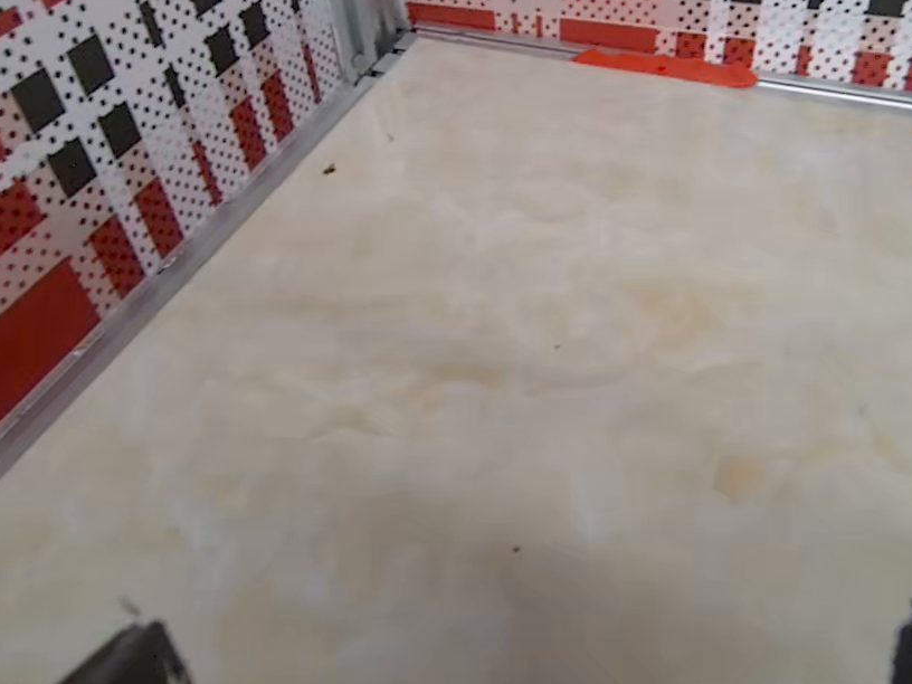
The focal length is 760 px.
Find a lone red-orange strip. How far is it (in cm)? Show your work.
Location: (662, 67)
Endpoints: (582, 52), (757, 80)
Apparent size = √((757 - 582)² + (80 - 52)²) = 177 px
Real size ≈ 11.3 cm
Distance = focal length × real size / apparent size = 760 × 11.3 / 177 = 48.5 cm
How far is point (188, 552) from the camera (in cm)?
24.8
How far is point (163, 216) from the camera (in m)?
0.41
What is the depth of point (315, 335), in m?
0.31
